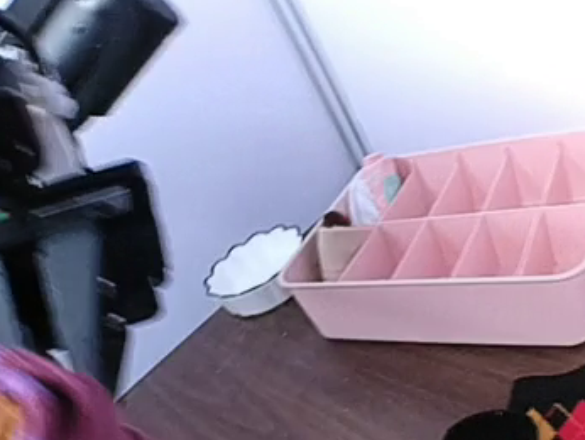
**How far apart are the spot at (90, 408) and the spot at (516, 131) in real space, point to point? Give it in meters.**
0.666

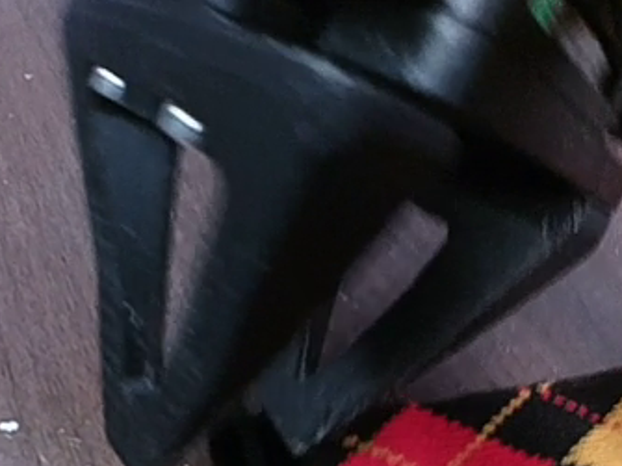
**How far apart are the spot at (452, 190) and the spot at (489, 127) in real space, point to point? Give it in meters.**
0.046

